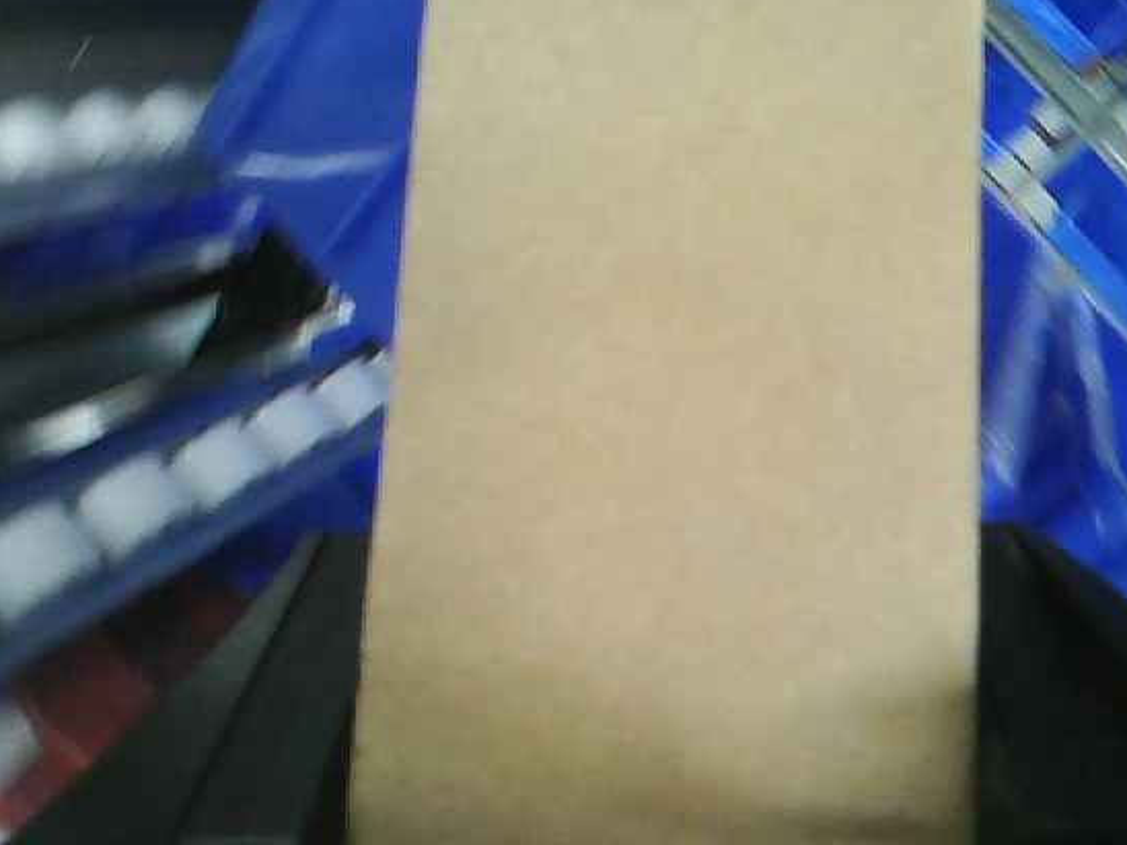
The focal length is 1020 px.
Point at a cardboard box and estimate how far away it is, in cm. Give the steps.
Pixel: (673, 352)
Edge pixels: (398, 350), (977, 352)
Apparent size = √((977 − 398)² + (352 − 350)²) = 579 px
Physical size ≈ 5.4 cm
Depth = focal length × physical size ÷ apparent size = 1020 × 5.4 ÷ 579 = 9.5 cm
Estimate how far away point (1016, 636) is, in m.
0.090
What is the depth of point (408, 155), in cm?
39.9
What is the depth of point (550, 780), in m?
0.090
